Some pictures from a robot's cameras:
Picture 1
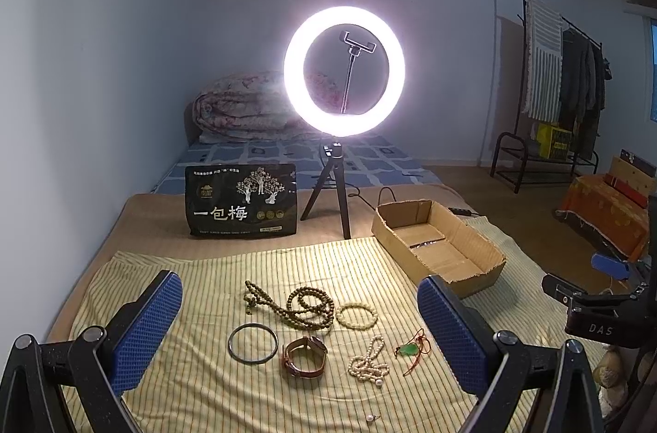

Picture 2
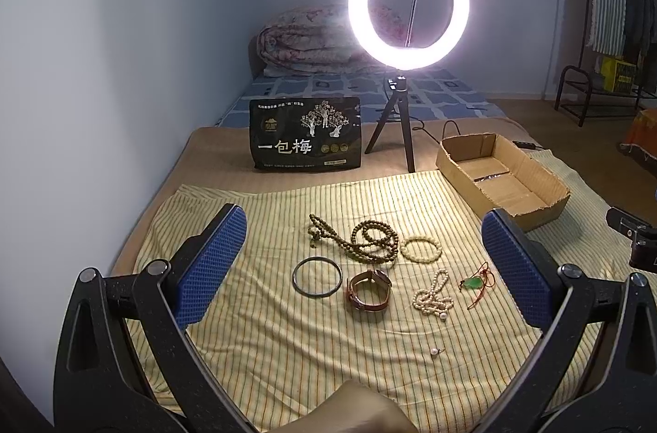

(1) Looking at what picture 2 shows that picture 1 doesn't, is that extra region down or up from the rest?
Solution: down
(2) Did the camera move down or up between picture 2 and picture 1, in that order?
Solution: up
